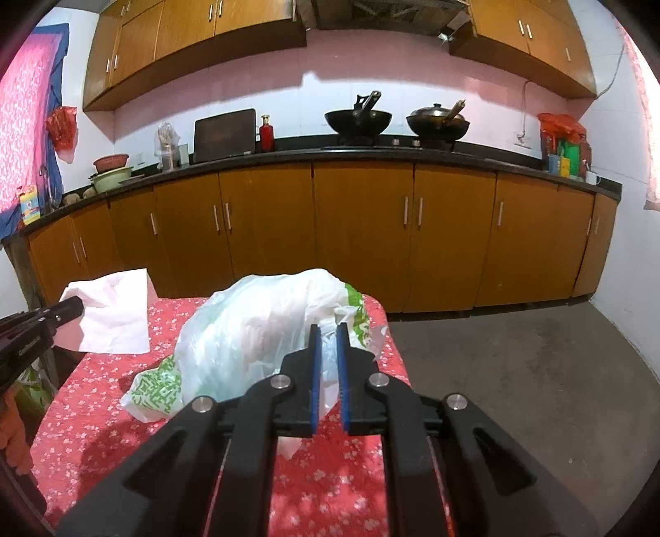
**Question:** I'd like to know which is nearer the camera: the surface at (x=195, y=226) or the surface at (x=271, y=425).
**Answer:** The surface at (x=271, y=425).

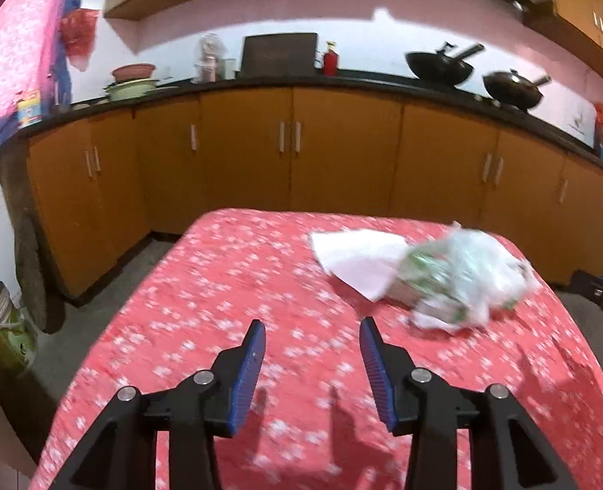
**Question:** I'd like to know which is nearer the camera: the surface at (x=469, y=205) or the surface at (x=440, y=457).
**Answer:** The surface at (x=440, y=457).

